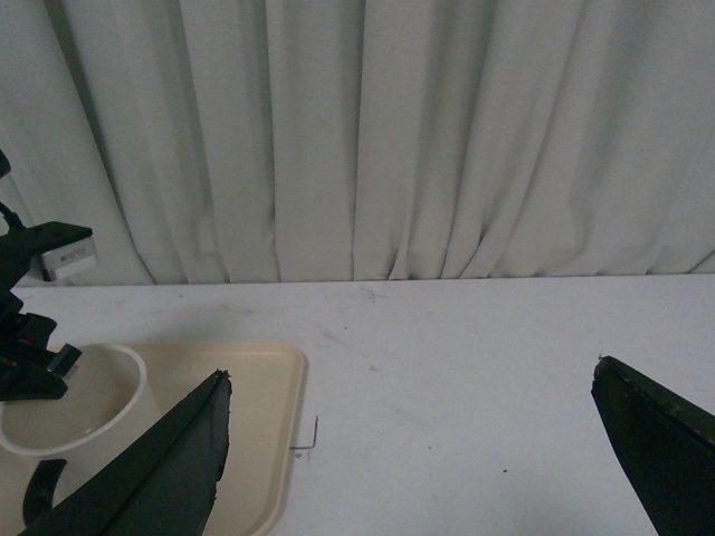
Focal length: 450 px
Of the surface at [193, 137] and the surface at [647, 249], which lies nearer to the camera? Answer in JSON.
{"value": "surface at [193, 137]"}
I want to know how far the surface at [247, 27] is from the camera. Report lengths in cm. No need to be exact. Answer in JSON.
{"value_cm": 43}
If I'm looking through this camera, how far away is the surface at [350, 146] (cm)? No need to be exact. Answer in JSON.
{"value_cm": 51}
